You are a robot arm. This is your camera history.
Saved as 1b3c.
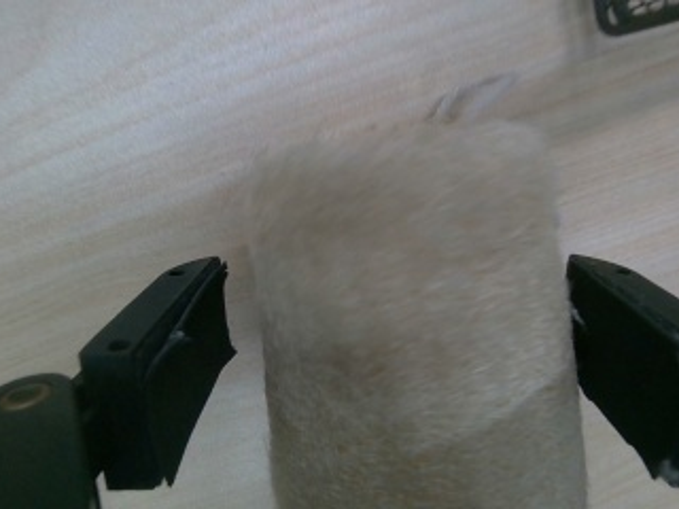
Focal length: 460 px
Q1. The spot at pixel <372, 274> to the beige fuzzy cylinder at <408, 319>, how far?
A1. 0.8 cm

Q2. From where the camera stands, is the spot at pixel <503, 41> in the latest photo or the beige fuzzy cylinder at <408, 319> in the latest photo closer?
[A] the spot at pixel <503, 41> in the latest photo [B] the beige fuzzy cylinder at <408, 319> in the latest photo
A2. B

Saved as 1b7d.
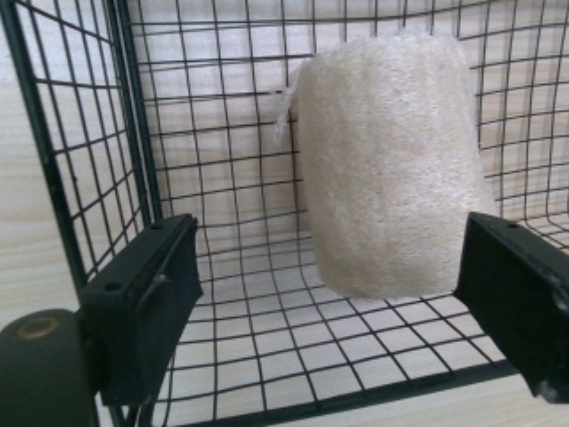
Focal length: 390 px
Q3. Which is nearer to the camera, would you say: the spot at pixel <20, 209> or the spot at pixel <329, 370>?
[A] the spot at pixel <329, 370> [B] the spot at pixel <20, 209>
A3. B

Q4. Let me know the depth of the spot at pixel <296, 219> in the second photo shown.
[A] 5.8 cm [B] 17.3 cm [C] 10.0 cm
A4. B

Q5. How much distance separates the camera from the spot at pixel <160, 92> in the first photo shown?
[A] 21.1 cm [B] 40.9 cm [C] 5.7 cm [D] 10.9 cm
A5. D

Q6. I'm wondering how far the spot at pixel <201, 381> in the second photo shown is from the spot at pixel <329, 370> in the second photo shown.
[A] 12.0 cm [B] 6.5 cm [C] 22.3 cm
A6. B

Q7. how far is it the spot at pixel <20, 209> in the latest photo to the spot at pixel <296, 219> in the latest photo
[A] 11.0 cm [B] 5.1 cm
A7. A

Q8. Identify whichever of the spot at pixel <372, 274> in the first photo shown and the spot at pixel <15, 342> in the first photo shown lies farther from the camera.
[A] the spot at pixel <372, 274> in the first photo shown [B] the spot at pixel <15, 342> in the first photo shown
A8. B

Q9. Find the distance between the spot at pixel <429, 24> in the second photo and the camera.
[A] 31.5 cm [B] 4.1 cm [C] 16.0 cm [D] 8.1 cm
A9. C

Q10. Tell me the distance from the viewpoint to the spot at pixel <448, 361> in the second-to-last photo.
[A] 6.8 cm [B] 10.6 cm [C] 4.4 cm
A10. A

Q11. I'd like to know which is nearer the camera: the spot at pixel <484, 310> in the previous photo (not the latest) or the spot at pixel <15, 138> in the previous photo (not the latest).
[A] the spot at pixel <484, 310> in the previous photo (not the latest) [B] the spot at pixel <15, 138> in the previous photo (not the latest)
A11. A

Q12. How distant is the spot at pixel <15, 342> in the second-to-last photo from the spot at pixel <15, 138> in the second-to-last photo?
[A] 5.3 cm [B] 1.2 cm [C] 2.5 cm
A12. A

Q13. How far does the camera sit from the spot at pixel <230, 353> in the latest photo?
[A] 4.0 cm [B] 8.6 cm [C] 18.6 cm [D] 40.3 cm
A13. C

